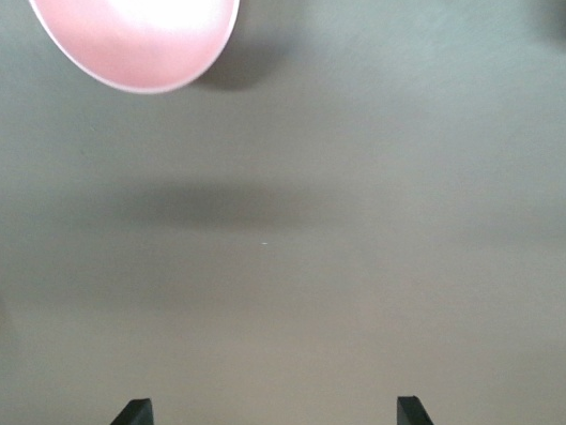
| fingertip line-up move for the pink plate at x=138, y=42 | Left: 0.111 m, then up: 0.198 m. |
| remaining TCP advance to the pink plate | 0.168 m. |
